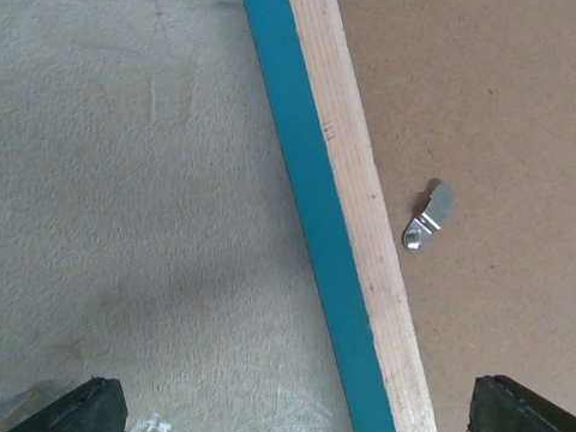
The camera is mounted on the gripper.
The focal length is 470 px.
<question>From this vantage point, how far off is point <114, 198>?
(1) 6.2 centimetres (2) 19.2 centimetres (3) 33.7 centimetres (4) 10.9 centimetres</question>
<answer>(4)</answer>
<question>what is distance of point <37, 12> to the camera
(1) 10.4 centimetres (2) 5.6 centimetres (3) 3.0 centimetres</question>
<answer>(1)</answer>
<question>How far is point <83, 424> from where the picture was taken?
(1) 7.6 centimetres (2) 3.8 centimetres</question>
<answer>(1)</answer>
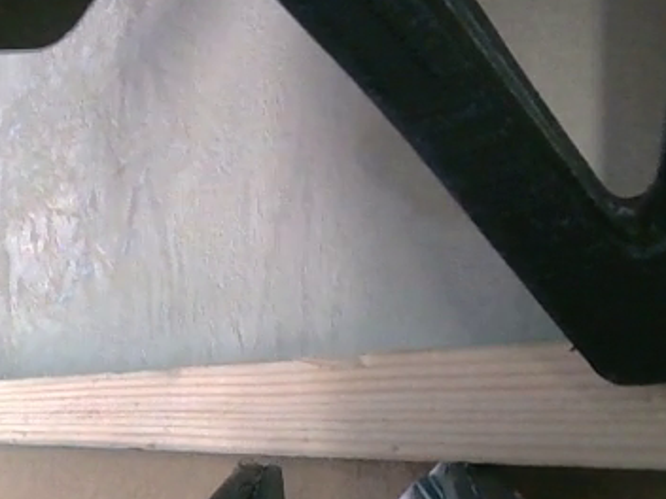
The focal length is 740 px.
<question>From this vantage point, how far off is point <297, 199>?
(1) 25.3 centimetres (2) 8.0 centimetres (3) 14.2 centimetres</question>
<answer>(3)</answer>
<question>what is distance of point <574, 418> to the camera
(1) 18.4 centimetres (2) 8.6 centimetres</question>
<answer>(2)</answer>
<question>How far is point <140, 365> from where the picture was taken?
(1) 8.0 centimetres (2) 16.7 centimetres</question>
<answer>(2)</answer>
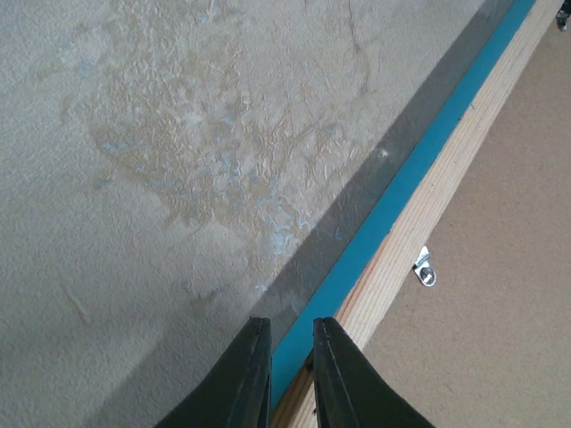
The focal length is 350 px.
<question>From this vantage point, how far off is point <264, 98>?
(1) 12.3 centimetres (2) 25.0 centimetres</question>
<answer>(1)</answer>
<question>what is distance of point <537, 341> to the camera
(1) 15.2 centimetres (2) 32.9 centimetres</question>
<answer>(1)</answer>
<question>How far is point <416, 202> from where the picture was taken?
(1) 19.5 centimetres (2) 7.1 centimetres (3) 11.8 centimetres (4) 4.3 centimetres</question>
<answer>(3)</answer>
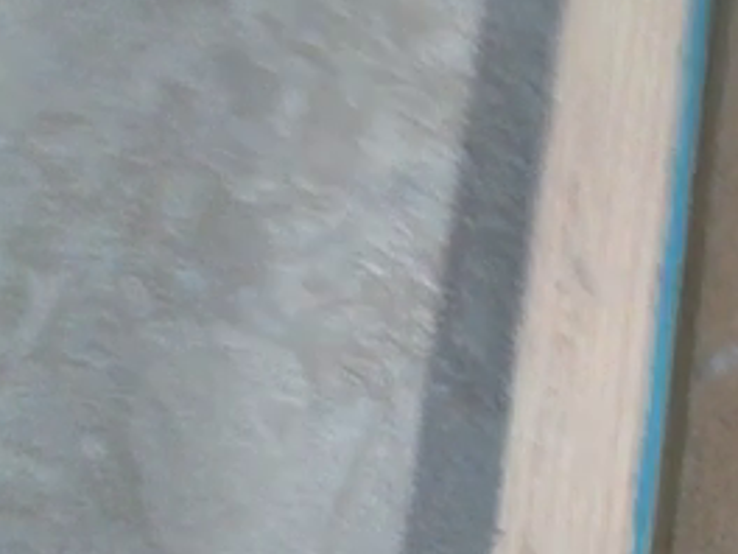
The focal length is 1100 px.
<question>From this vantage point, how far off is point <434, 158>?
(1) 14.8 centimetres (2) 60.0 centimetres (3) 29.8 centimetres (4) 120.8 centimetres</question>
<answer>(1)</answer>
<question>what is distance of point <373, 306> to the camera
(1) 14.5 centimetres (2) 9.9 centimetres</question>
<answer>(1)</answer>
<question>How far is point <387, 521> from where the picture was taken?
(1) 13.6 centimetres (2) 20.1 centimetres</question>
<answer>(1)</answer>
